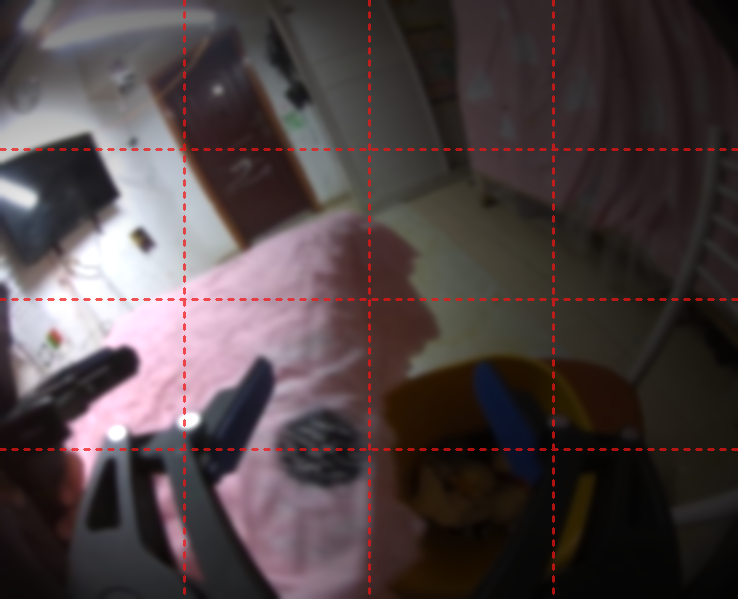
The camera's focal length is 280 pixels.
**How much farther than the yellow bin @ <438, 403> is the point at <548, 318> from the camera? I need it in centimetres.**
65.6 cm

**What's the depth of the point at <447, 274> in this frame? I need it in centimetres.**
134.1 cm

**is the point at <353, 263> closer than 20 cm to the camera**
No

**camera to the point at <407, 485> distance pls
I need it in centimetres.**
30.8 cm

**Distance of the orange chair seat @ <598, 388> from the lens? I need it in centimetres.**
34.4 cm

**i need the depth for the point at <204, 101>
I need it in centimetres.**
172.6 cm

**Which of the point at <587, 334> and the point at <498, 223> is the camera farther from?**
The point at <498, 223>

